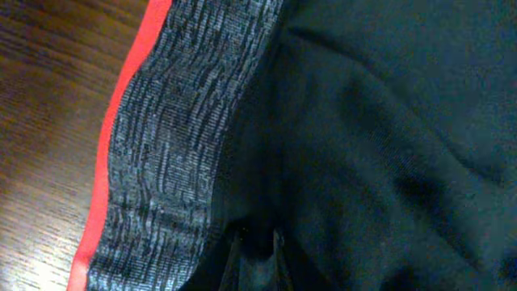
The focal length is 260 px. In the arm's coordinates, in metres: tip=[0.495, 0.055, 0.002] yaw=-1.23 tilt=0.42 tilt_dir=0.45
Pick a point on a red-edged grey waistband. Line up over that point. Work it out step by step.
Red-edged grey waistband: at (178, 138)
Where the gripper would land: (258, 231)
Gap right in the picture ≈ -0.027 m
Gap up in the picture ≈ 0.036 m
Picture right, in the arm's axes = (cos(yaw), sin(yaw)) = (cos(-1.23), sin(-1.23)) = (0.334, -0.942)
Picture up, in the arm's axes = (-sin(yaw), cos(yaw)) = (0.942, 0.334)
Move = gap right × picture right + gap up × picture up = -0.027 × (0.334, -0.942) + 0.036 × (0.942, 0.334) = (0.025, 0.037) m
New position = tip + move = (0.495, 0.055) + (0.025, 0.037) = (0.520, 0.092) m
Length of the move = √(0.025² + 0.037²) = 0.045 m
Lined up before the move (within 0.02 m)? 0.045 ≥ 0.02, so no
